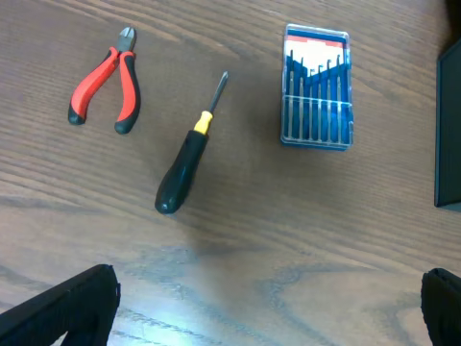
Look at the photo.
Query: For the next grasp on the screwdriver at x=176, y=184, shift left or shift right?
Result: left
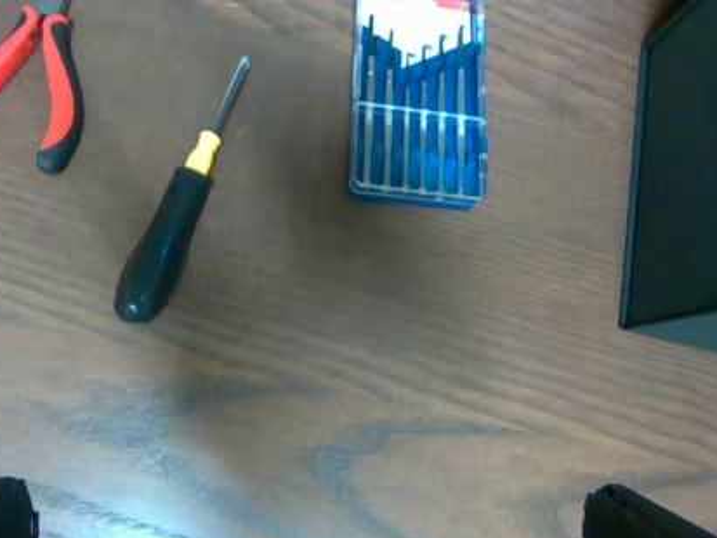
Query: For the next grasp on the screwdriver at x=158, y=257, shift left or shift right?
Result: left
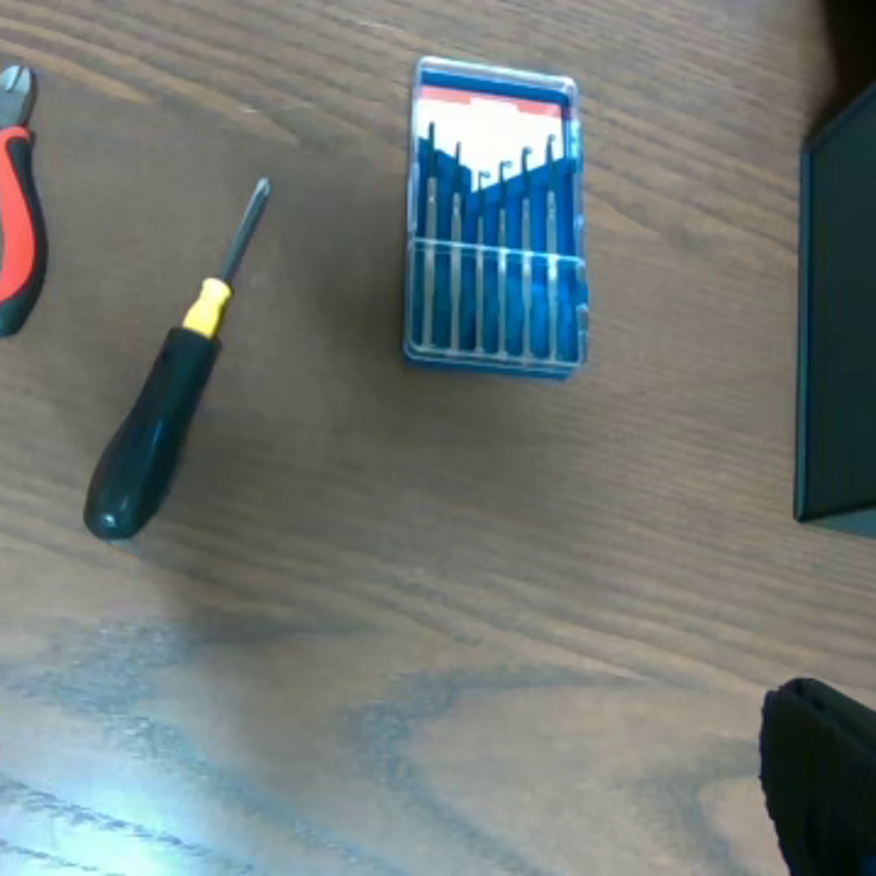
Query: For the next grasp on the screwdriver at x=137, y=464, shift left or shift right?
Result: left
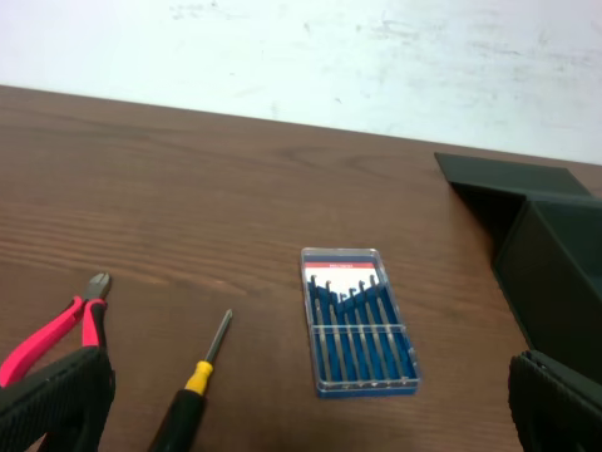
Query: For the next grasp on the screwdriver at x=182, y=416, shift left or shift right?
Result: left
